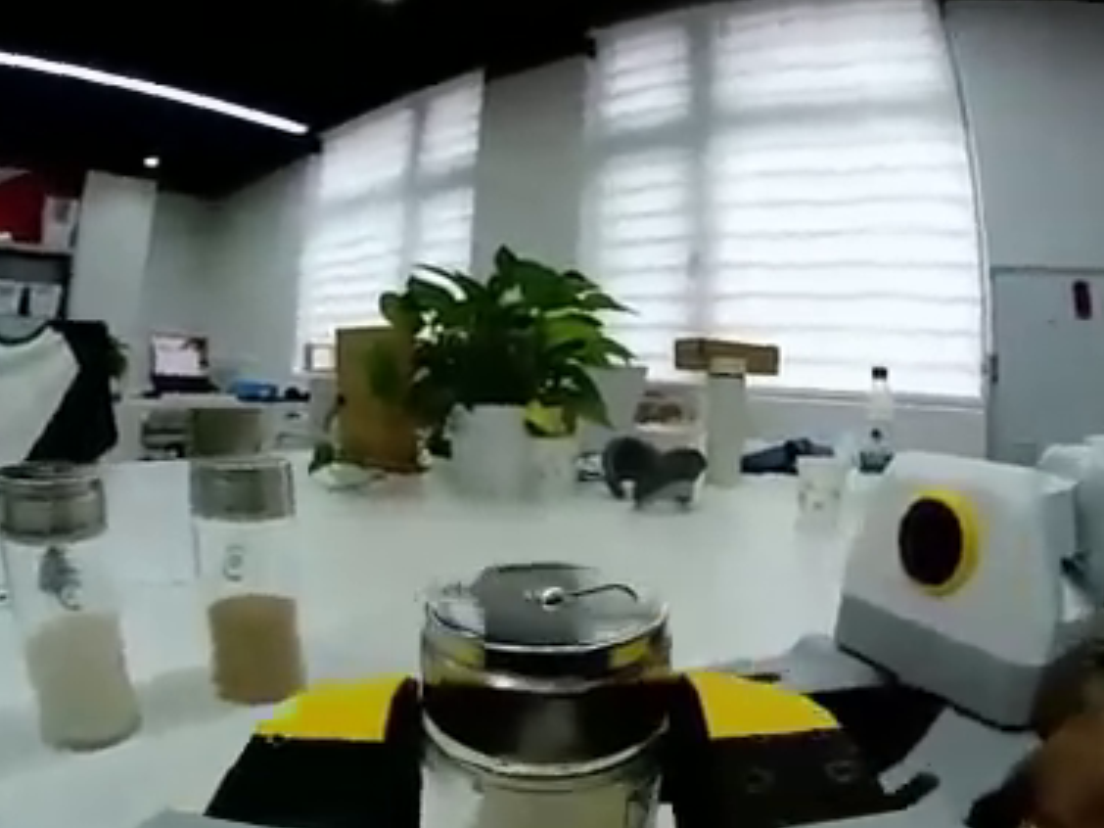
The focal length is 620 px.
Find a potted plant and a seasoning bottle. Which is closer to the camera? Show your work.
Potted plant: at (509, 347), depth ≈ 86.1 cm
Seasoning bottle: at (51, 503), depth ≈ 18.2 cm
Compare the depths: 18.2 < 86.1
Answer: seasoning bottle
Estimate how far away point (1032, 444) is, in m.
1.553
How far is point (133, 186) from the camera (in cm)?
403.7
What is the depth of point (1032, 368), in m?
1.557
